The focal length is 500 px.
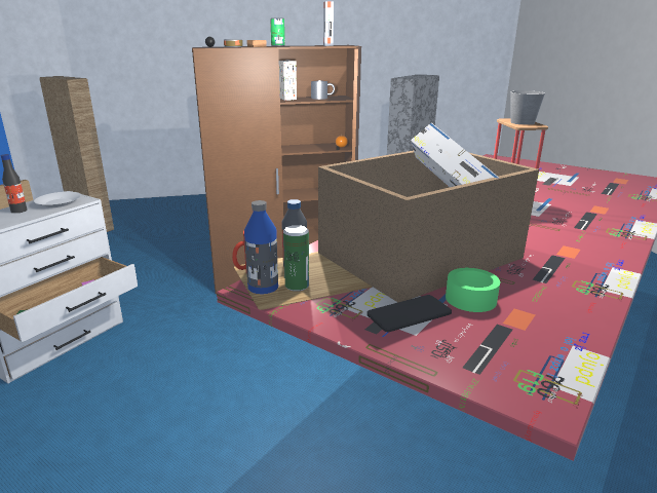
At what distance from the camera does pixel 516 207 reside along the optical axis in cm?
113.9

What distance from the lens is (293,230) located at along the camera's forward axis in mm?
1019

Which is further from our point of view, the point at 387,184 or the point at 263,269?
the point at 387,184

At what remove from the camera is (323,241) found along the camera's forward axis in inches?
47.62

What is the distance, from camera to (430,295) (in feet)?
3.400

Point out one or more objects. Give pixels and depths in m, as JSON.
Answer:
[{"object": "bottle", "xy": [261, 251], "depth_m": 1.007}, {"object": "phone", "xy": [409, 312], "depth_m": 0.972}, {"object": "box", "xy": [448, 158], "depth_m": 1.124}]

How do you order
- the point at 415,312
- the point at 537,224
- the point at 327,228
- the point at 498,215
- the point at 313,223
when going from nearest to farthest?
the point at 415,312, the point at 498,215, the point at 327,228, the point at 537,224, the point at 313,223

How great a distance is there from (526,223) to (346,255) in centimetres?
43.0

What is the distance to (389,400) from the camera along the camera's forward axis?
1.896 m

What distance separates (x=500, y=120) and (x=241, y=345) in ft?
4.638

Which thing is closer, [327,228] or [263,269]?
[263,269]

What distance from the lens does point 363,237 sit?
3.505 feet

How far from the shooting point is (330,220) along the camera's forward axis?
3.822 ft

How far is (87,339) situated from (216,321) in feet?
1.890

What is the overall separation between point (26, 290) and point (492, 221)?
1832 millimetres

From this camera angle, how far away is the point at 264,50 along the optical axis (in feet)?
7.262

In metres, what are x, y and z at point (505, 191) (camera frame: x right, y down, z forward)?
(0.385, -0.119, 1.094)

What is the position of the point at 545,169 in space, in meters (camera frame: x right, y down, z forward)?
(0.859, -0.303, 1.997)
